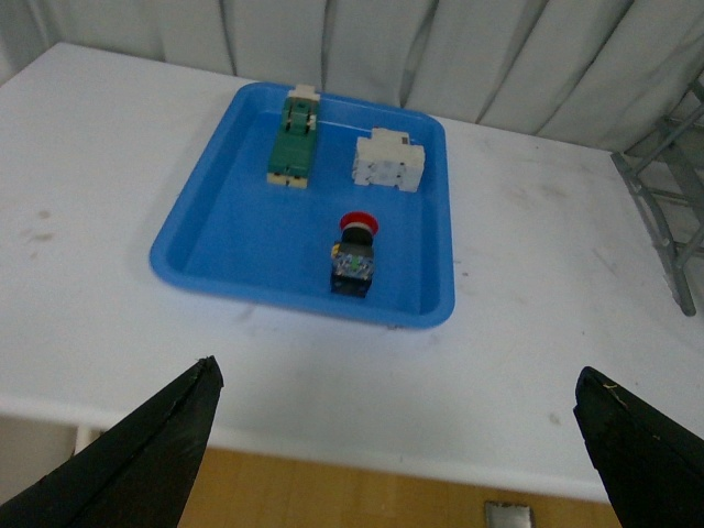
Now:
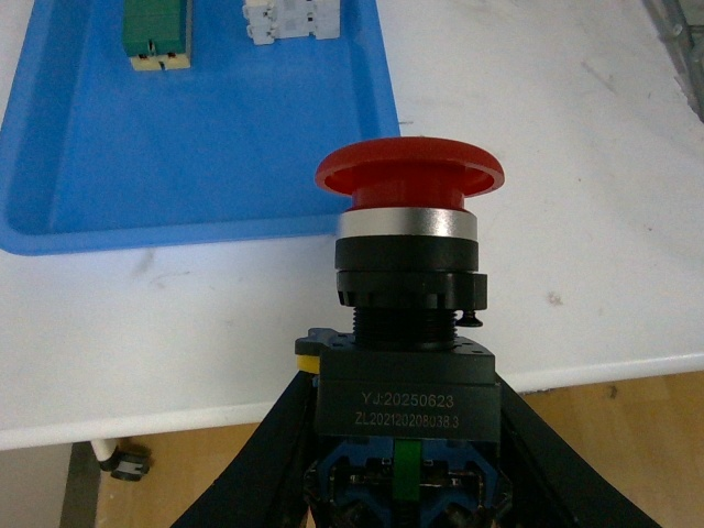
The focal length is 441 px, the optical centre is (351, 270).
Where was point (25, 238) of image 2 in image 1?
[174, 273]
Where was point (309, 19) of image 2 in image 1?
[398, 176]
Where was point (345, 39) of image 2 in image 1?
[420, 194]
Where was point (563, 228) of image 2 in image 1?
[567, 366]
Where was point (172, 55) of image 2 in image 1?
[297, 178]
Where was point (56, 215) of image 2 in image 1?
[189, 264]
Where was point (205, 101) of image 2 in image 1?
[311, 213]
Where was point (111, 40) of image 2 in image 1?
[254, 158]
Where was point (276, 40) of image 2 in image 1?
[370, 184]
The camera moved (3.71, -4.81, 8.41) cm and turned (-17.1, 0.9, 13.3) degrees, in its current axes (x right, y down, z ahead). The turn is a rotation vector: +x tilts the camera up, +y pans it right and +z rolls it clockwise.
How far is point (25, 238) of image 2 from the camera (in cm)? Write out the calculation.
Same point in image 1: (174, 273)
Lens distortion: small
Corrected for the turn = (174, 273) rotated by (17.1, -0.9, -13.3) degrees = (151, 183)
Shift in x = 151 − 25 = 126 px
Pixels from centre = 151 − 351 = -200 px
Depth = (focal length × move right − pixels from centre × move ahead) ÷ shift = (441 × 3.71 − (-200) × 8.41) ÷ 126 = (1636.11 − (-1682)) ÷ 126 = 3318.11 ÷ 126 = 26.3 cm
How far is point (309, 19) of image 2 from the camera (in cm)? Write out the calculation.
Same point in image 1: (398, 176)
Lens distortion: small
Corrected for the turn = (398, 176) rotated by (17.1, -0.9, -13.3) degrees = (354, 17)
Shift in x = 354 − 309 = 45 px
Pixels from centre = 354 − 351 = 3 px
Depth = (focal length × move right − pixels from centre × move ahead) ÷ shift = (441 × 3.71 − 3 × 8.41) ÷ 45 = (1636.11 − 25.23) ÷ 45 = 1610.88 ÷ 45 = 35.8 cm
